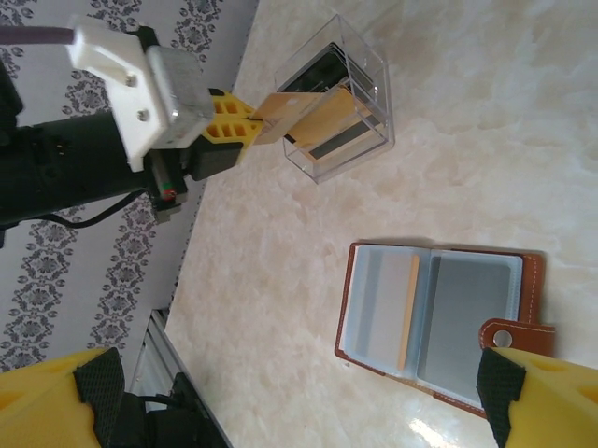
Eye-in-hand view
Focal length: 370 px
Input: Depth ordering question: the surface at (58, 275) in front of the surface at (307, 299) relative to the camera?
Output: nope
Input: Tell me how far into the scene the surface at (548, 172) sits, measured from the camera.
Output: around 226 mm
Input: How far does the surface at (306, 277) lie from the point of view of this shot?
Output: around 391 mm
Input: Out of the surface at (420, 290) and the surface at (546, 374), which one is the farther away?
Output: the surface at (420, 290)
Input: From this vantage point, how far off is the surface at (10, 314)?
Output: around 616 mm
